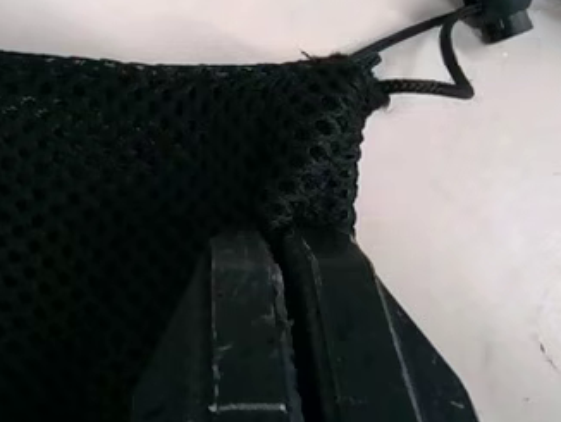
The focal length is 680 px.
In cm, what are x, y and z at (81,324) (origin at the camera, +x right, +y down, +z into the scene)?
(-3.2, 1.8, 10.6)

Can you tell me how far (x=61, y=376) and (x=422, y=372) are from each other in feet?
0.20

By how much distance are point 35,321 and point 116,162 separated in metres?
0.03

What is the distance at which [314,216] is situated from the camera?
0.10 metres

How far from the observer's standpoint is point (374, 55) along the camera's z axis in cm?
15.3

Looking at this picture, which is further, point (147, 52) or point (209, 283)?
point (147, 52)

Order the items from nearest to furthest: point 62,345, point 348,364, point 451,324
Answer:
point 348,364 → point 62,345 → point 451,324

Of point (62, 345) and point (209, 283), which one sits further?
point (62, 345)

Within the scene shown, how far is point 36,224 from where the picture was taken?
0.366ft

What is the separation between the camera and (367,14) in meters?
0.16

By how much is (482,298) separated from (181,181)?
0.210 ft

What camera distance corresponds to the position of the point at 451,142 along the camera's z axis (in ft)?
0.49

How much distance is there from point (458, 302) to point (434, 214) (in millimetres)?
18

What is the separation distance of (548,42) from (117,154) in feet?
0.35

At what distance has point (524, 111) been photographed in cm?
15.6

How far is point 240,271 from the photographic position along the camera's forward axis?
0.07 metres

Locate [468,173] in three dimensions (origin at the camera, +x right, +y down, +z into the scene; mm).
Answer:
(39, -8, 146)

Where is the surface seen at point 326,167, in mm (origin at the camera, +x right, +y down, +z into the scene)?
(7, -7, 105)

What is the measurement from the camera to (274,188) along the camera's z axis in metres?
0.10

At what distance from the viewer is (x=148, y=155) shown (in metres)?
0.12

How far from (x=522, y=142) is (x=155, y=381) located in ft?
0.38

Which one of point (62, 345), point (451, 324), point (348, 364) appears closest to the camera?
point (348, 364)
